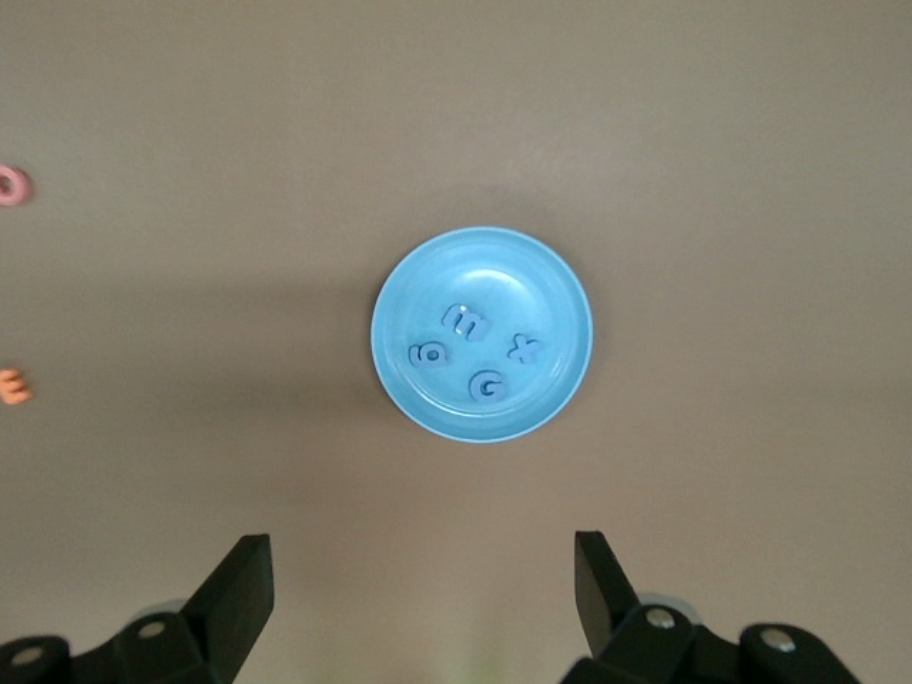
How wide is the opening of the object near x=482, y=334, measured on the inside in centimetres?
18.7
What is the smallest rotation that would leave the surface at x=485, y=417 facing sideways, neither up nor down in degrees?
62
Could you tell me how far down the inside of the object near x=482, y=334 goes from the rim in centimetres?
2.0
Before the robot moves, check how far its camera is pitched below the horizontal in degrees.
77
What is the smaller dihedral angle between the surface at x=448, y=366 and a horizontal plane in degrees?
1
